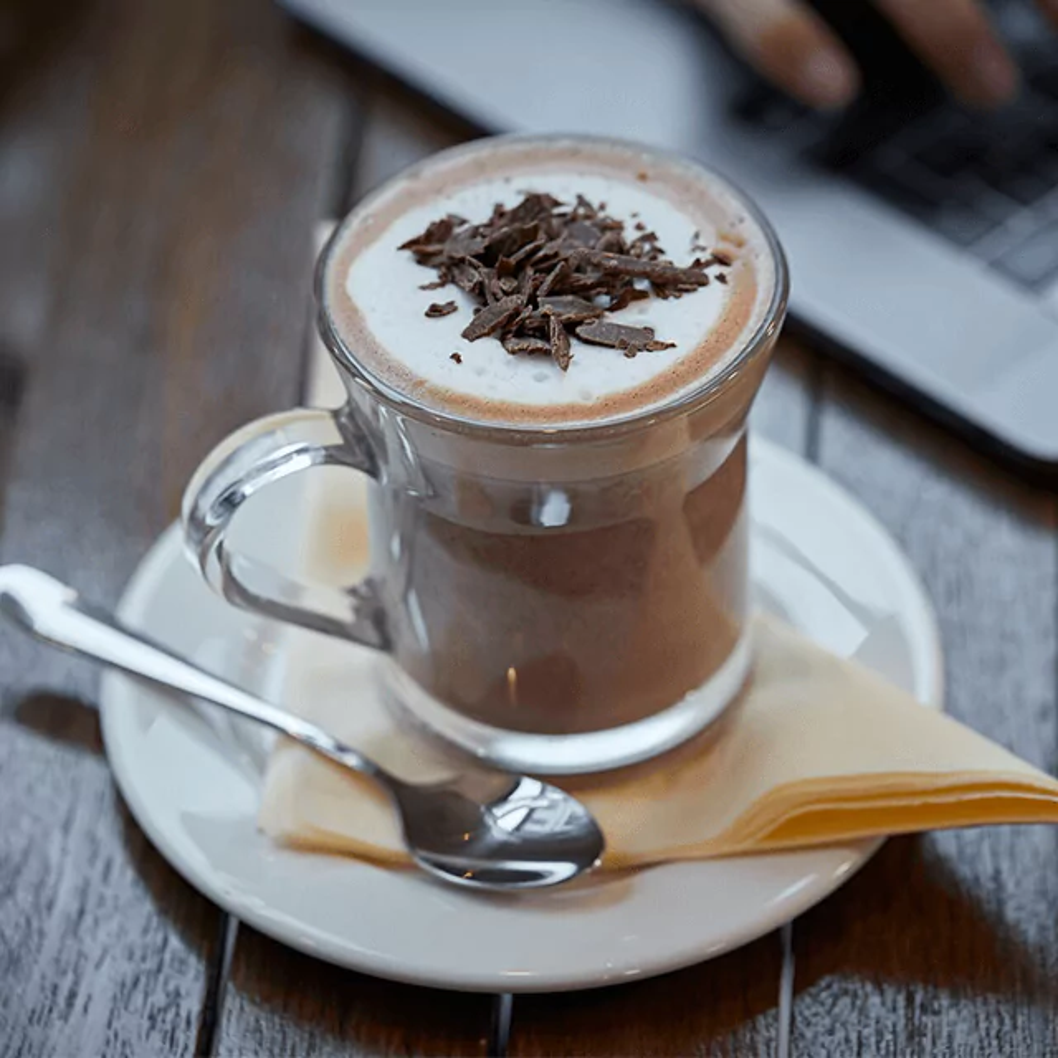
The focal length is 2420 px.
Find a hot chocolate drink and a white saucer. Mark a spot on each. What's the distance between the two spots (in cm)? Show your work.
Hot chocolate drink: pixel (557, 427), depth ≈ 39.5 cm
White saucer: pixel (526, 928), depth ≈ 41.8 cm
Gap across the image ≈ 8.6 cm
Depth gap = 41.8 - 39.5 = 2.3 cm
Distance = sqrt(gap across the image^2 + depth gap^2) = sqrt(8.6^2 + 2.3^2) = 8.9 cm
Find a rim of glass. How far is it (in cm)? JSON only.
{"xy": [554, 428], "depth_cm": 39.4}
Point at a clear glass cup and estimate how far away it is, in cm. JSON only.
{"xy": [521, 559], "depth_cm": 41.8}
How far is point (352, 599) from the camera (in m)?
0.459
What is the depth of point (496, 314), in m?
0.411
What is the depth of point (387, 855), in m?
0.430
